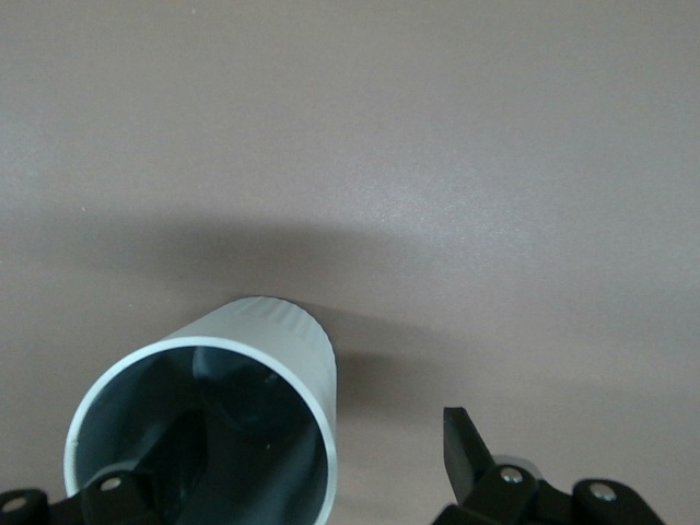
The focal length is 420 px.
**how far is it the cup at pixel column 219, row 422 to the point at column 86, row 125**
0.161 meters

**Report the depth value at the cup at pixel column 219, row 422.**
0.205 meters

**Tell me the distance from the viewpoint to the point at column 351, row 252.**
0.214 meters

**Between the point at column 243, row 303 and the point at column 351, row 252, how far is it?**
0.058 meters

**If I drew a straight line from the point at column 326, row 190 to the point at column 417, row 322, how long would it be?**
0.081 meters

